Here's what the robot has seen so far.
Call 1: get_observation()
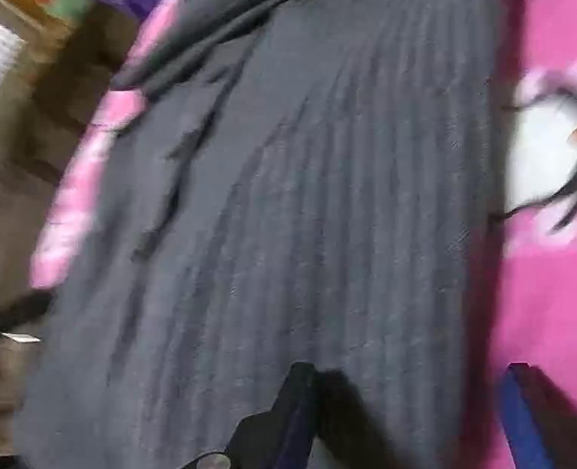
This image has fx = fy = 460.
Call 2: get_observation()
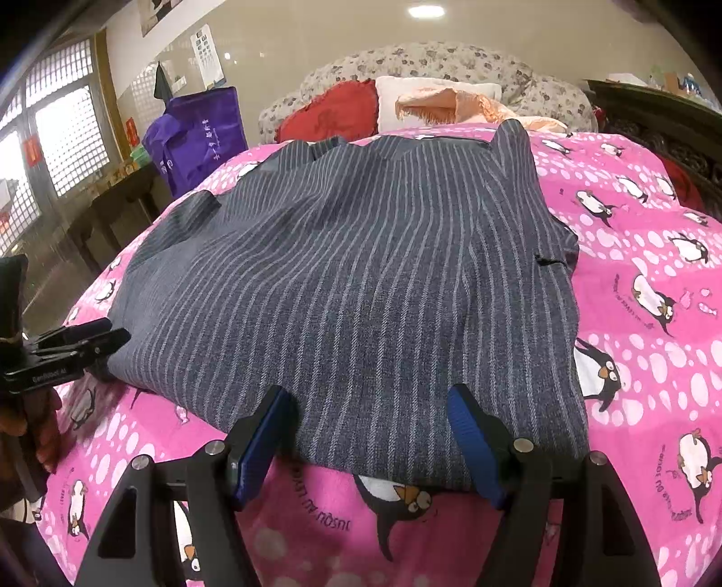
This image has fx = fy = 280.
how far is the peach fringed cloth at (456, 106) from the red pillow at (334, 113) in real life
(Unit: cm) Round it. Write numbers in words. forty-two centimetres
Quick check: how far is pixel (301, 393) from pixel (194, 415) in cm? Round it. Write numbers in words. seven centimetres
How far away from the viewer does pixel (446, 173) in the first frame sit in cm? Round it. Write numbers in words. thirteen centimetres
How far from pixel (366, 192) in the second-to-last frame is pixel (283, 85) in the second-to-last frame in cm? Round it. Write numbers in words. eleven centimetres
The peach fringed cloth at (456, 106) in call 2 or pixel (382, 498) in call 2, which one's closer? pixel (382, 498) in call 2
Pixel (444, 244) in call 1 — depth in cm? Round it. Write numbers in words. twelve centimetres
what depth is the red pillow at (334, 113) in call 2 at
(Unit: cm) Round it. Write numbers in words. seventy-three centimetres
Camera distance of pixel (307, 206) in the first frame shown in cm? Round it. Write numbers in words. fifteen centimetres
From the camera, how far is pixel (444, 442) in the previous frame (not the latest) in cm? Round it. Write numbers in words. ten centimetres
